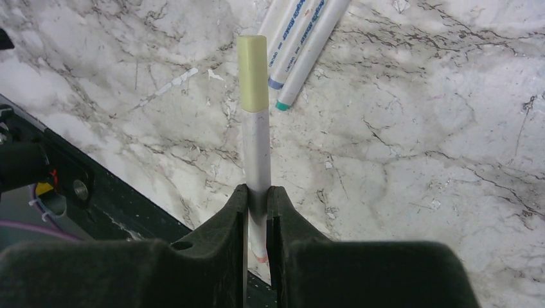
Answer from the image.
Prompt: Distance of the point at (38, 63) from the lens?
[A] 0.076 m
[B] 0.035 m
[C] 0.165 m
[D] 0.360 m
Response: D

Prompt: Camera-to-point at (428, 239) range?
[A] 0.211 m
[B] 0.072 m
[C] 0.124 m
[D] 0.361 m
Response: A

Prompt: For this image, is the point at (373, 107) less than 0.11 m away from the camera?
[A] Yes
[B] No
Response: B

